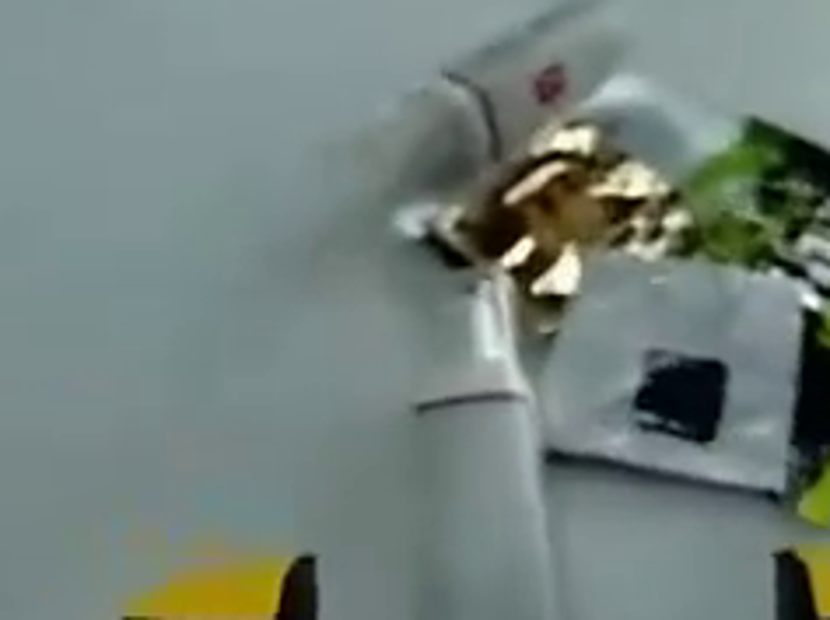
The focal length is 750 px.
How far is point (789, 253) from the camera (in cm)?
21.0
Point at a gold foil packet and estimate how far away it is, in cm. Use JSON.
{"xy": [558, 211], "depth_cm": 23.3}
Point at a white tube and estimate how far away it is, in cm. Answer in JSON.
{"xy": [485, 576], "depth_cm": 13.6}
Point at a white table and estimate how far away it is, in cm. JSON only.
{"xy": [99, 257], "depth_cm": 25.4}
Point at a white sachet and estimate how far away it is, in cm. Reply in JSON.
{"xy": [677, 383], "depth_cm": 18.3}
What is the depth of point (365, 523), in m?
0.17
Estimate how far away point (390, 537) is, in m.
0.17
